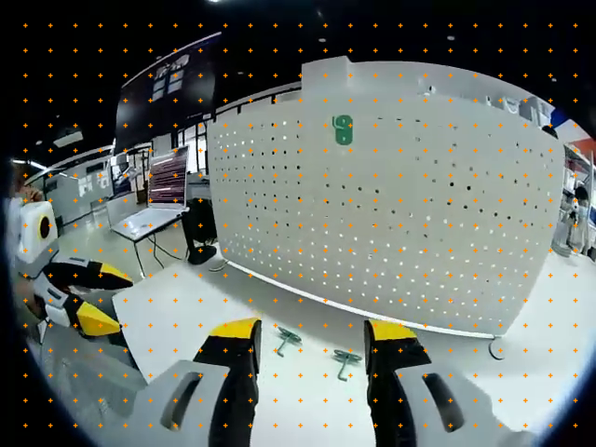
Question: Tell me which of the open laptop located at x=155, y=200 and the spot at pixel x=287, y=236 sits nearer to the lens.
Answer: The spot at pixel x=287, y=236.

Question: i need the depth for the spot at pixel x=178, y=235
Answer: ~2465mm.

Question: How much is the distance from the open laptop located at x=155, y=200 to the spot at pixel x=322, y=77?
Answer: ~2718mm.

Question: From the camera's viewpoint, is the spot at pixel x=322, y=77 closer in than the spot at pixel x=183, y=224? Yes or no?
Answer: No.

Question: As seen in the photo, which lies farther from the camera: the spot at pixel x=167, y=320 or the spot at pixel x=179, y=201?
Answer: The spot at pixel x=179, y=201.

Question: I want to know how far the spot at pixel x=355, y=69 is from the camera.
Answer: ~2081mm.

